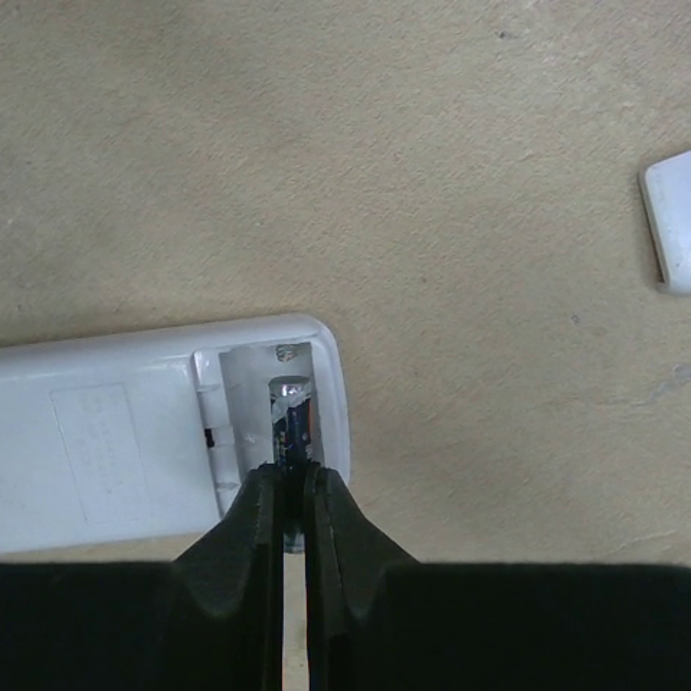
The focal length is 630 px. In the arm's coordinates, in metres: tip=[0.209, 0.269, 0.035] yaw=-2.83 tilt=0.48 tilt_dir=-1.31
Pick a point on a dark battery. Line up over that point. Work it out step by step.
Dark battery: pixel (287, 387)
Where the gripper would land: (295, 421)
Error right in the image ~ -0.003 m
Error up in the image ~ 0.018 m
Image right, in the arm's axes = (cos(yaw), sin(yaw)) = (cos(-2.83), sin(-2.83)) = (-0.952, -0.307)
Image up, in the arm's axes = (-sin(yaw), cos(yaw)) = (0.307, -0.952)
Move = error right * image right + error up * image up = -0.003 * (-0.952, -0.307) + 0.018 * (0.307, -0.952) = (0.008, -0.016) m
Target = tip + move = (0.209, 0.269) + (0.008, -0.016) = (0.217, 0.253) m
Distance to move = sqrt(0.008**2 + (-0.016)**2) = 0.018 m
Lined up already (within 0.02 m)? 0.018 < 0.02, so yes
